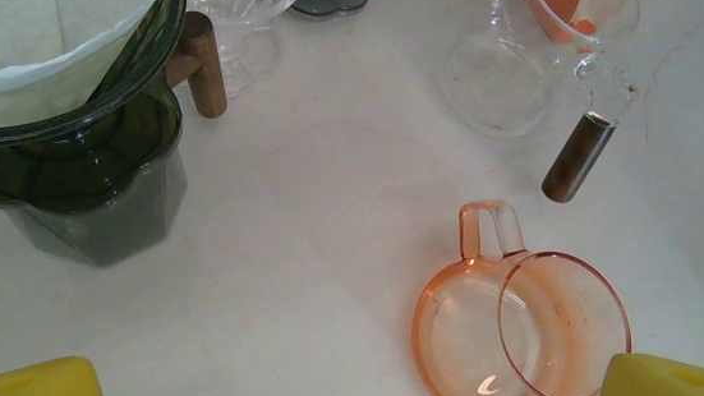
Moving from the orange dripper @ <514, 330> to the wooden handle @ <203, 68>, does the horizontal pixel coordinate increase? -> No
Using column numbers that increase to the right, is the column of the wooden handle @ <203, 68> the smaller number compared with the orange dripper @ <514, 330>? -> Yes
